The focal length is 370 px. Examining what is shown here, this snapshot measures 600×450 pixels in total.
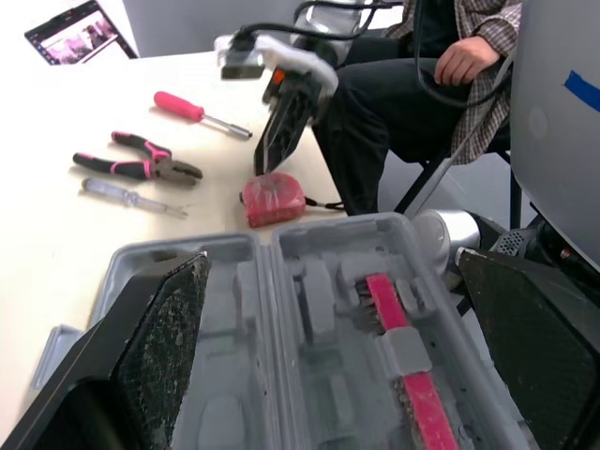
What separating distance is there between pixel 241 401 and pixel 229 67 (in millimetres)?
258

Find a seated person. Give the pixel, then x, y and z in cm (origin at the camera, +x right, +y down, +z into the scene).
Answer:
[450,76], at (31.7, -31.9, 78.8)

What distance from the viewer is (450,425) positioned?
19.2 cm

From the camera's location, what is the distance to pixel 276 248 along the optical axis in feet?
0.923

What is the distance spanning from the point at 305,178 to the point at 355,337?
182mm

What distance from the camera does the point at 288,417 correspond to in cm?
19.3

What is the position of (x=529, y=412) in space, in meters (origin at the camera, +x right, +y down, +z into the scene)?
(0.045, 0.037, 0.073)

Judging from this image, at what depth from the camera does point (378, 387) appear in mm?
211

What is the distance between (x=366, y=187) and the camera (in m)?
0.922

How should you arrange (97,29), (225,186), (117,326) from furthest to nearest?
(97,29), (225,186), (117,326)

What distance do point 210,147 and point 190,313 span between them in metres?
0.360

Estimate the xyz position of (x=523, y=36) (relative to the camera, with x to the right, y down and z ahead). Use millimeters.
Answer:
(129, -111, 214)

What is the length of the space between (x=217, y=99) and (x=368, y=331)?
0.398 meters

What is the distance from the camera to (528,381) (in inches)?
2.88

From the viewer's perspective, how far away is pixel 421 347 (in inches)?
8.58

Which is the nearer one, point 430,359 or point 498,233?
point 430,359

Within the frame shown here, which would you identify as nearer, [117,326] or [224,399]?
[117,326]

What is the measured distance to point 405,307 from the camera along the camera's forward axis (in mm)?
241
